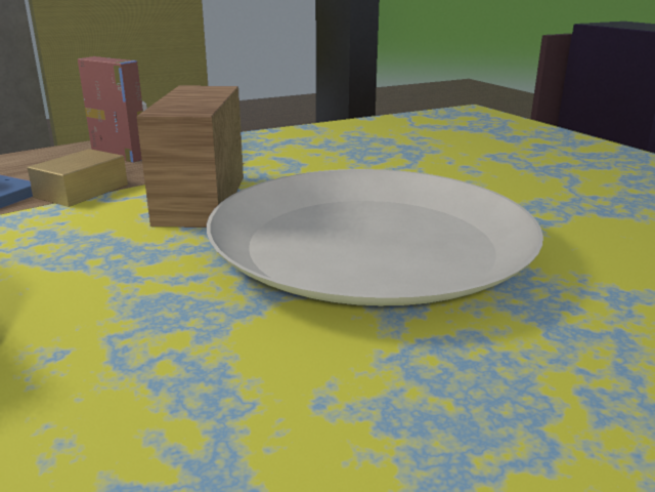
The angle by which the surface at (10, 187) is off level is 2°.
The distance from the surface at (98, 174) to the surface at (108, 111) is 139 mm.
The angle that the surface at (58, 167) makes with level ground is 1°.
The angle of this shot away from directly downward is 66°.
